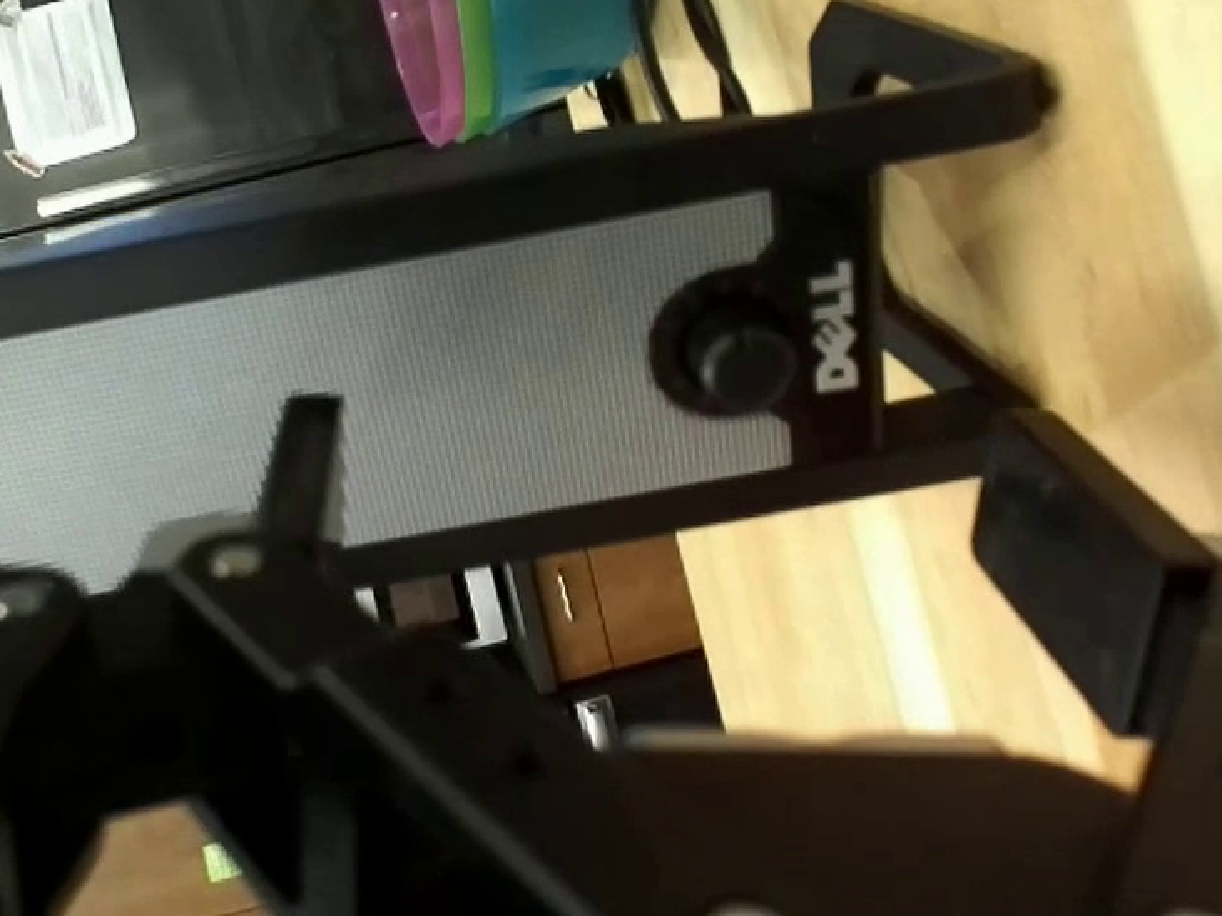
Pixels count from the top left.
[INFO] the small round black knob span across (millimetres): 15
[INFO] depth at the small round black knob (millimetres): 170
